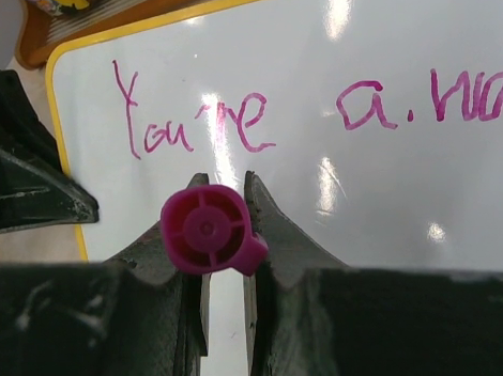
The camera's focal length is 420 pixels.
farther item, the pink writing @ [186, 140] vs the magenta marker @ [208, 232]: the pink writing
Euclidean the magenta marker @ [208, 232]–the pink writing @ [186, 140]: 15 cm
